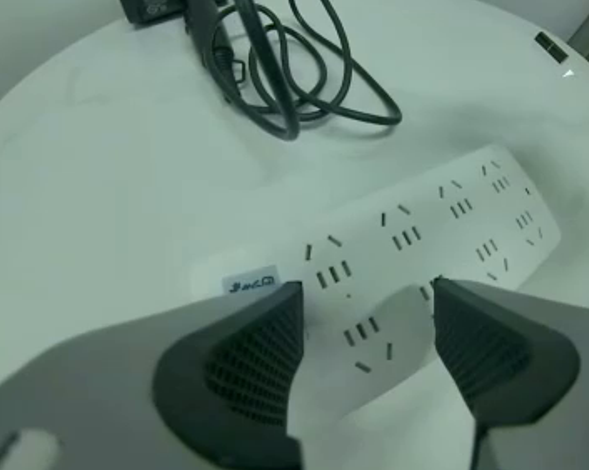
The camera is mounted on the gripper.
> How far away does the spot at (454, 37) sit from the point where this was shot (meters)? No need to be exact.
0.21m
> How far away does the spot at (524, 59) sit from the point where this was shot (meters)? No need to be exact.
0.20m
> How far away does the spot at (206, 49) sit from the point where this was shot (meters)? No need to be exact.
0.17m
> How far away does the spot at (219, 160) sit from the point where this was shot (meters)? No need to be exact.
0.17m
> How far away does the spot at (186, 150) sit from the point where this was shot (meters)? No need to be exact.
0.17m
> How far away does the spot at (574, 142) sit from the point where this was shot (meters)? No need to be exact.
0.16m
